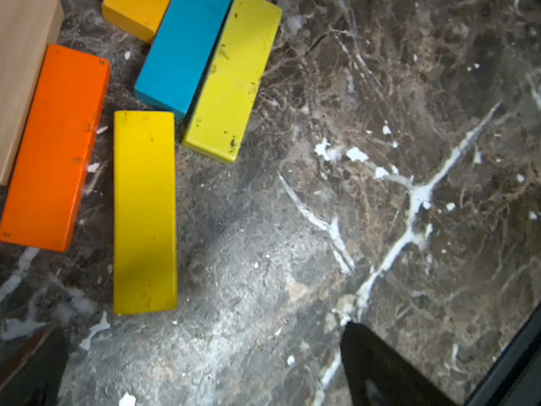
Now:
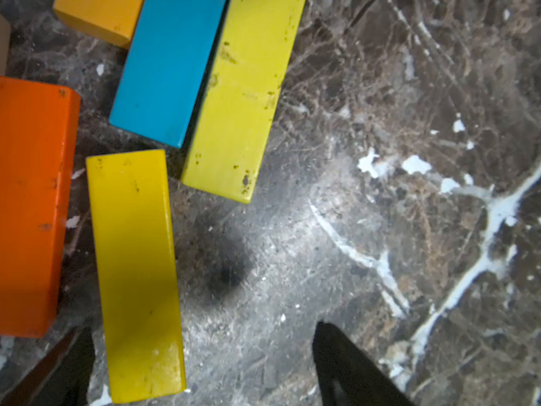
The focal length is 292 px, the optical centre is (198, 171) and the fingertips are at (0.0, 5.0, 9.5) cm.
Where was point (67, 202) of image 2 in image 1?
[92, 149]
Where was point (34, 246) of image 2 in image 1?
[65, 174]
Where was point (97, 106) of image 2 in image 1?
[122, 81]
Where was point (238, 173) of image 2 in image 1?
[227, 137]
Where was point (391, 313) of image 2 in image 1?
[340, 269]
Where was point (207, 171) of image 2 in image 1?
[204, 133]
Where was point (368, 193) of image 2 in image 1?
[322, 171]
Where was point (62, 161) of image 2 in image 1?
[95, 112]
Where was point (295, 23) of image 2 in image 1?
[271, 39]
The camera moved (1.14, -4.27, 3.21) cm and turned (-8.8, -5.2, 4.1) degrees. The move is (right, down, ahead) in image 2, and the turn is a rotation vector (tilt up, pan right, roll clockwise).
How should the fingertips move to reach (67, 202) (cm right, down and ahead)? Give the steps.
Same point in image 1: (92, 149)
Lens distortion: small
Corrected for the turn = (92, 149) rotated by (8.8, 5.2, -4.1) degrees = (116, 111)
Shift in y = 111 - 202 = -91 px
Pixels from centre = 111 - 171 = -60 px
Depth = (focal length * move down - pixels from centre * move ahead) / shift = (292 * (-4.27) - (-60) * 3.21) / (-91) = (-1246.84 - (-192.6)) / (-91) = -1054.24 / (-91) = 11.6 cm
Right of the camera = (x - centre x) * depth / focal length = (67 - 198) * 11.6 / 292 = -5.2 cm
Down from the camera = (y - centre y) * depth / focal length = (202 - 171) * 11.6 / 292 = 1.2 cm
From the fingertips = (right, down, depth) - fingertips = (-5.2, 1.2, 11.6) - (0.0, 5.0, 9.5) = (-5.2, -3.8, 2.1) cm
Between the fingers? no
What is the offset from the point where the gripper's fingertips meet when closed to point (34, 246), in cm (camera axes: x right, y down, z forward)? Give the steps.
Same point in image 1: (65, 174)
Lens distortion: small
Corrected for the turn = (65, 174) rotated by (8.8, 5.2, -4.1) degrees = (94, 138)
Shift in y = 138 - 246 = -108 px
Pixels from centre = 138 - 171 = -33 px
Depth = (focal length * move down - pixels from centre * move ahead) / shift = (292 * (-4.27) - (-33) * 3.21) / (-108) = (-1246.84 - (-105.93)) / (-108) = -1140.91 / (-108) = 10.6 cm
Right of the camera ≈ -6.0 cm
Down from the camera ≈ 2.5 cm
From the fingertips = (right, down, depth) - fingertips = (-6.0, 2.5, 10.6) - (0.0, 5.0, 9.5) = (-6.0, -2.5, 1.1) cm
Between the fingers? no
